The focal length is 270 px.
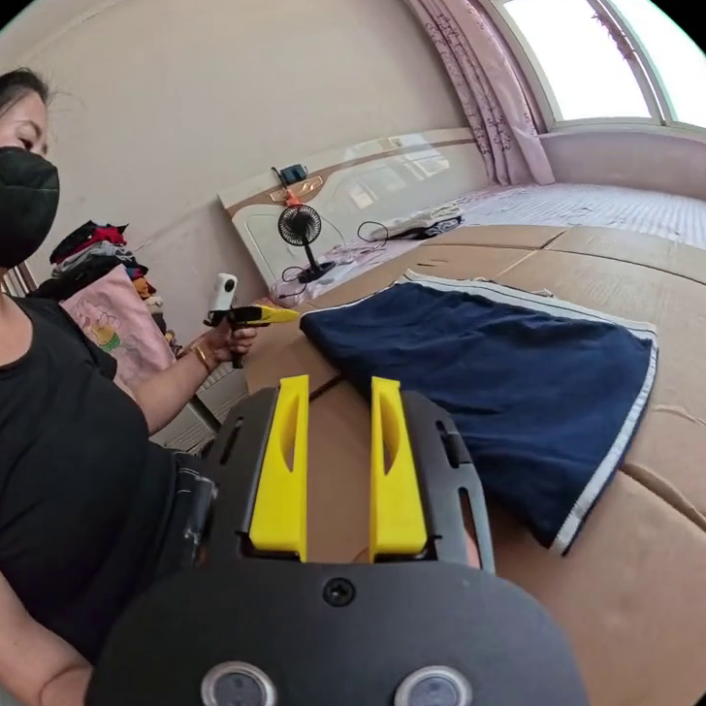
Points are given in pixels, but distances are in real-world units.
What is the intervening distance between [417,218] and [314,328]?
4.207ft

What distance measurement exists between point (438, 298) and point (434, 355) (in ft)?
0.822

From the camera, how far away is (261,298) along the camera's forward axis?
7.285ft

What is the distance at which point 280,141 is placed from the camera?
191.5cm

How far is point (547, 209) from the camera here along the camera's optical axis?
1412 mm

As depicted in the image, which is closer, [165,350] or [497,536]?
[497,536]

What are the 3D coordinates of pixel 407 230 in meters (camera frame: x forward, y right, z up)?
(1.737, 0.373, 0.833)

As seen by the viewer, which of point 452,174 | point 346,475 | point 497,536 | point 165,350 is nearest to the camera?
point 497,536

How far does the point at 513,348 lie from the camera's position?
0.430m

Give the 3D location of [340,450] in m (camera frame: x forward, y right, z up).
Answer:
(0.439, -0.020, -0.164)

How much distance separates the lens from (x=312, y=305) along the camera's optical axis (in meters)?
1.212

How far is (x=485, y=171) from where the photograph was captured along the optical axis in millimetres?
2740

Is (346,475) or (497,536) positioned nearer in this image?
(497,536)

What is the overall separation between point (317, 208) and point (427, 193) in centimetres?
119.0

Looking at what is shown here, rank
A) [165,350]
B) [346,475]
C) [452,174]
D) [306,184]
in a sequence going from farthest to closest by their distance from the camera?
[452,174]
[306,184]
[165,350]
[346,475]

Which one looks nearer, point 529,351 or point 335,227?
point 529,351

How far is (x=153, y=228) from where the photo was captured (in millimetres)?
1715

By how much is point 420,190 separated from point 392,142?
1.903 ft

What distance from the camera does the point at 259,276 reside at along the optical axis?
2.171 m

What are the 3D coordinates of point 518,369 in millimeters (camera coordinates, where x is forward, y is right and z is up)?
(387, 263, -20)

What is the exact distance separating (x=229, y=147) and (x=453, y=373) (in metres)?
2.502

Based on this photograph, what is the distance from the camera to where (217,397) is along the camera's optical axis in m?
1.613

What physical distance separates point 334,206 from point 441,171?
4.636 feet
